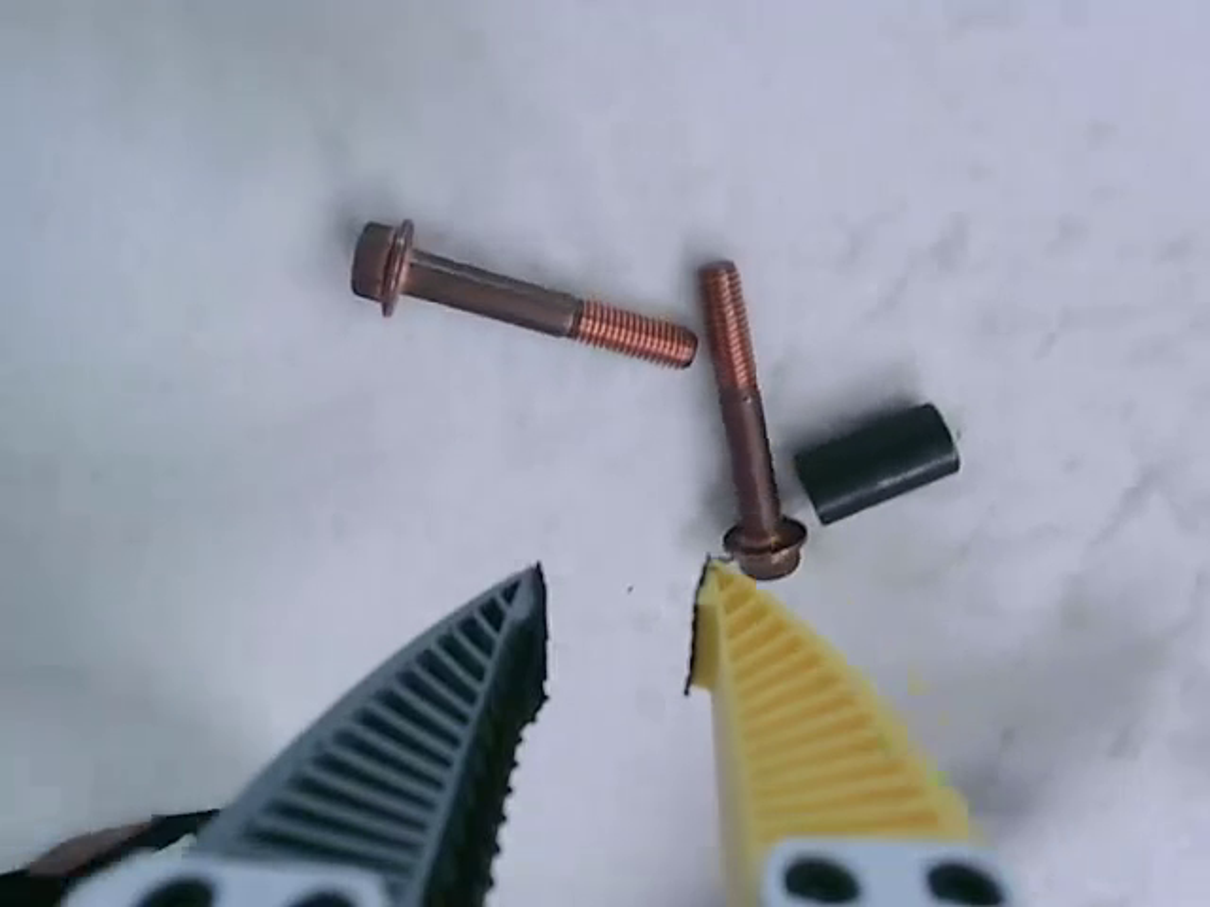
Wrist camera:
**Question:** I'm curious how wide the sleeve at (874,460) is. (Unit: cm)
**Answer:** 1.9cm

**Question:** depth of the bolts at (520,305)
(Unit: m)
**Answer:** 0.188m

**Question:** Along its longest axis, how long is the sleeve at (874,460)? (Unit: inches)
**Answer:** 1.3in

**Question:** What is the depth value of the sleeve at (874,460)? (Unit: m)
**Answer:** 0.195m

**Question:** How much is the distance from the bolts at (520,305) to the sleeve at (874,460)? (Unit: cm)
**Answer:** 8.7cm

